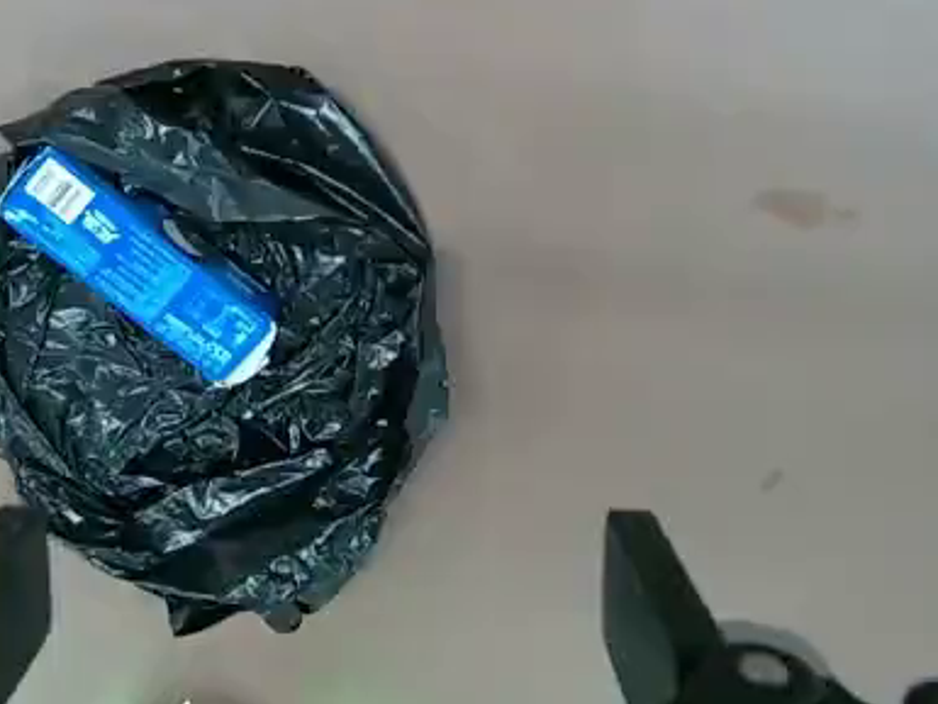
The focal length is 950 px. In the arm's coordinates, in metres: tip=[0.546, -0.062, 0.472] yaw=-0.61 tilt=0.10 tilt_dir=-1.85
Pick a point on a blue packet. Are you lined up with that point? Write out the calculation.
Blue packet: pixel (135, 266)
Going straight down, the gripper lands at: (355, 139)
Offset right in the picture ~ -0.134 m
Offset up in the picture ~ -0.072 m
Picture right, in the arm's axes = (cos(yaw), sin(yaw)) = (cos(-0.61), sin(-0.61)) = (0.820, -0.573)
Picture up, in the arm's axes = (-sin(yaw), cos(yaw)) = (0.573, 0.820)
Move = offset right * picture right + offset up * picture up = -0.134 * (0.820, -0.573) + (-0.072) * (0.573, 0.820) = (-0.151, 0.018) m
Goal = tip + move = (0.546, -0.062) + (-0.151, 0.018) = (0.395, -0.044) m
Length of the move = sqrt((-0.151)**2 + 0.018**2) = 0.152 m
Lined up (within 0.02 m)? 0.152 >= 0.02, so no
